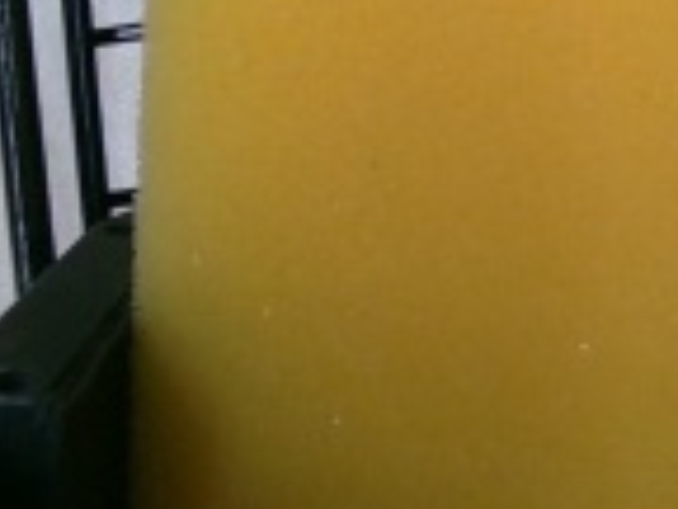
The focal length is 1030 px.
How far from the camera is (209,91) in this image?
6.5 cm

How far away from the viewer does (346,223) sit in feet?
0.20

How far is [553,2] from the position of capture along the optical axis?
0.06m

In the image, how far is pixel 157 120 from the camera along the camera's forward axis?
69 mm

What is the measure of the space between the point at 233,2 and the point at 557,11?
20 millimetres

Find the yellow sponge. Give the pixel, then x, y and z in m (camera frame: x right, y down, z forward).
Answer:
[614,186], at (0.017, -0.004, 0.060)

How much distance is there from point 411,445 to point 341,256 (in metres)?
0.01

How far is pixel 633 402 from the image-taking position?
0.198 ft

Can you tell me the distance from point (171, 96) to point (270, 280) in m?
0.01

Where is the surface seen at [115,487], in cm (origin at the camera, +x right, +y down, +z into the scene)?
(-1.4, 1.5, 7.0)

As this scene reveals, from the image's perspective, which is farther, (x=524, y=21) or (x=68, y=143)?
(x=68, y=143)

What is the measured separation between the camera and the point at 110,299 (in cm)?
7.4

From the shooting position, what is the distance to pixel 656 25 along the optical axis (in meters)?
0.06

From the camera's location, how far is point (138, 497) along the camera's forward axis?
70mm

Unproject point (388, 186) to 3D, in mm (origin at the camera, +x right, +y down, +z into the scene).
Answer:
(3, -4, 62)

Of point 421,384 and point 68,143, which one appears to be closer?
point 421,384
